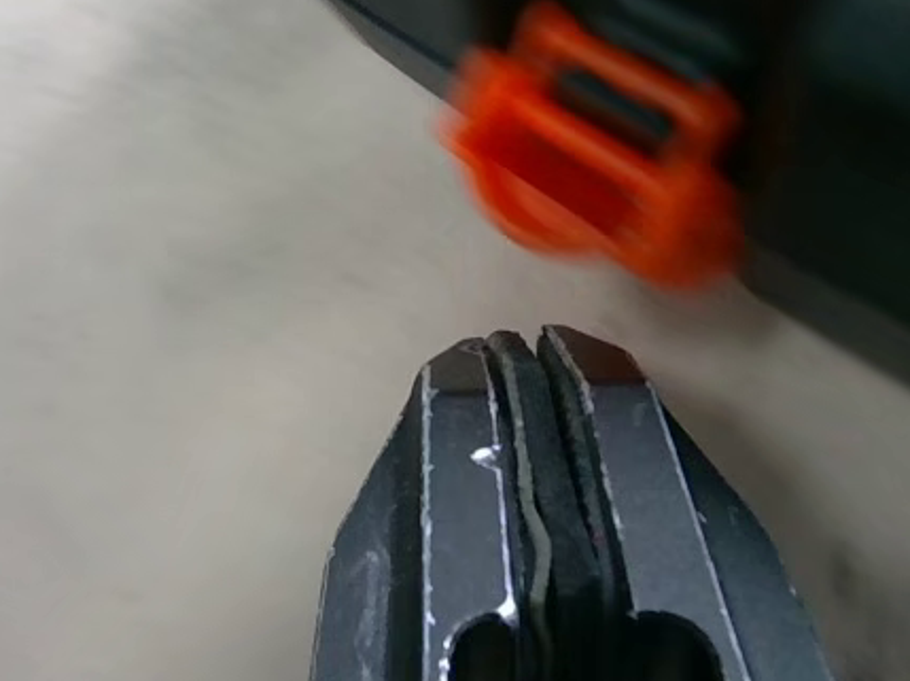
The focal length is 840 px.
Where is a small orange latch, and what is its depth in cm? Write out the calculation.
Position in the image: (554, 179)
Edge pixels: (554, 250), (648, 65)
Apparent size = √((648 - 554)² + (250 - 65)²) = 208 px
True size ≈ 2.2 cm
Depth = focal length · true size / apparent size = 840 · 2.2 / 208 = 8.9 cm
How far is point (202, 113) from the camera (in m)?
0.15
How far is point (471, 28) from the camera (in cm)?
9.1
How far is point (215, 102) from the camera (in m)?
0.15
